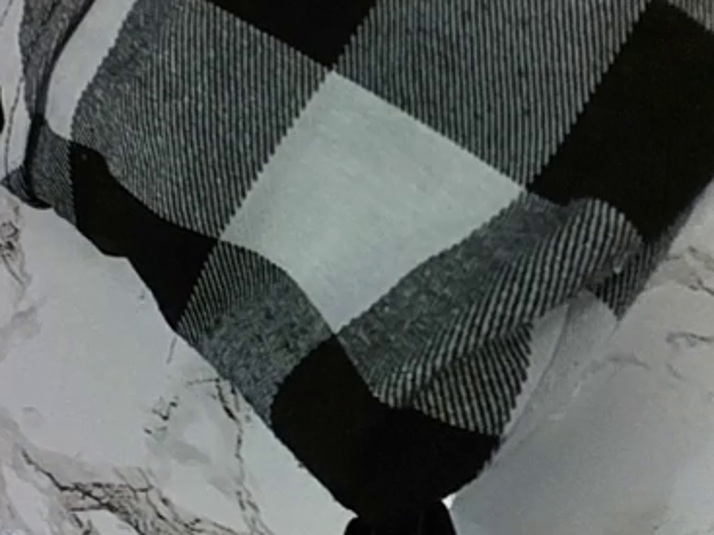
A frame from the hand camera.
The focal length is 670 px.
Give me the range from the camera to the cloth at pixel (405, 55). A rough figure will do. Don't use digits. Ten centimetres.
Give me the range from the camera to the point at (438, 230). A rough figure will do. Don't use digits. Ten centimetres.
Give me the range from the camera to the point at (598, 37). A rough figure will do. Don't use digits. Nine centimetres.
Give me the range from the camera to the point at (189, 117). A rough figure will do. Don't use digits. Eleven centimetres.
Give me the range from the camera to the point at (473, 16). A rough figure will do. Don't use digits. Ten centimetres.
Give me the range from the camera to the point at (471, 34). A rough figure will do. Don't use digits. Ten centimetres.
What's the camera's distance to the point at (211, 325)? A rough figure will do. Don't use digits. Twelve centimetres.
Please report the distance between the lens and the point at (646, 123). A rough figure will do. Don't use digits. Nine centimetres.
